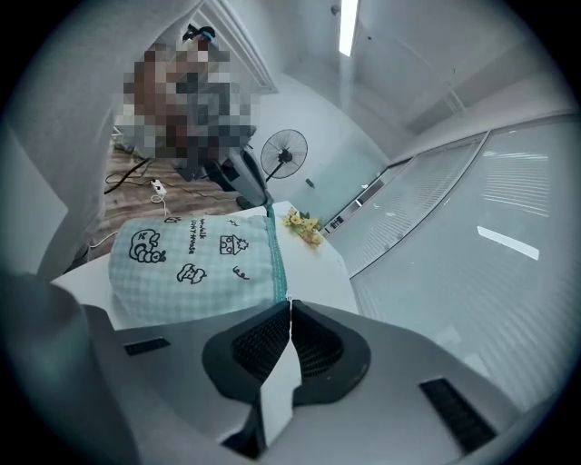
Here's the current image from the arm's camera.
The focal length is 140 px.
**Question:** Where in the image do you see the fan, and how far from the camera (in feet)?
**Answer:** <282, 153>, 6.2 feet

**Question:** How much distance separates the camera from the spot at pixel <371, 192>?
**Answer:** 7.7 feet

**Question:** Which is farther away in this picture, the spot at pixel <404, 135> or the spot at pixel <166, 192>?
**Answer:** The spot at pixel <404, 135>

